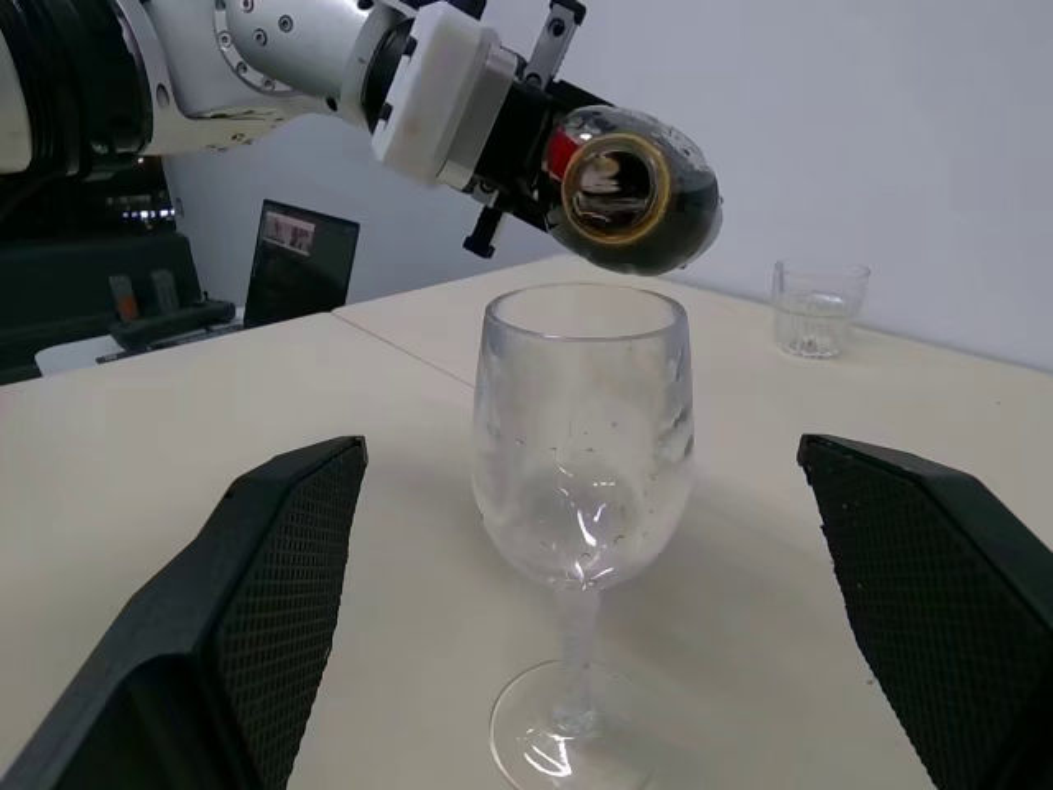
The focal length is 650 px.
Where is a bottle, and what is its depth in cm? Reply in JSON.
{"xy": [634, 201], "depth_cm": 20.3}
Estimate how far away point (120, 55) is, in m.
0.234
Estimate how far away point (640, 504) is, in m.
0.195
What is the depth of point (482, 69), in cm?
20.4
